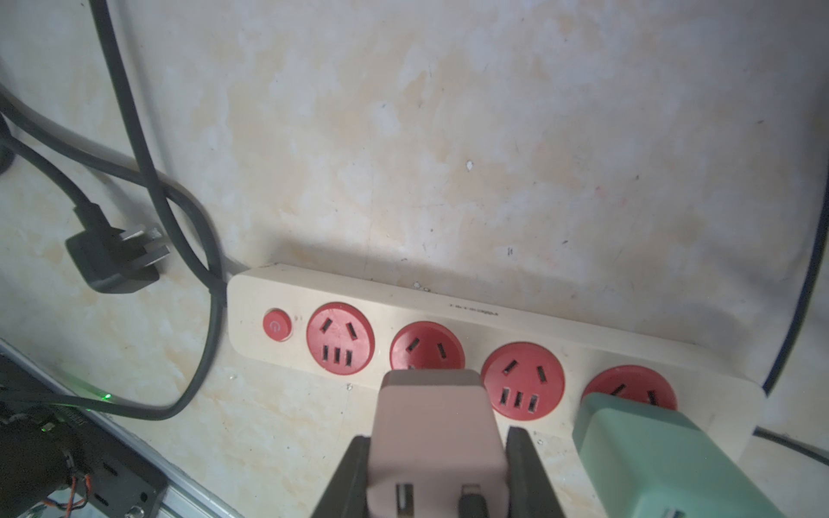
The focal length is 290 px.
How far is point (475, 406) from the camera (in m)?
0.09
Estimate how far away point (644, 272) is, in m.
0.14
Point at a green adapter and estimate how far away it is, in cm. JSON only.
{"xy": [650, 452], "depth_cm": 9.9}
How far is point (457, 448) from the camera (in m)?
0.08
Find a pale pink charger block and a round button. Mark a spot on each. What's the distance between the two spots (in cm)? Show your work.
Pale pink charger block: at (432, 417), depth ≈ 8.8 cm
Round button: at (277, 324), depth ≈ 15.2 cm
Difference in the image plane ≈ 7.8 cm
Depth difference = 15.2 − 8.8 = 6.4 cm
Straight-line distance = √(difference in the image plane² + depth difference²) = √(7.8² + 6.4²) = 10.1 cm
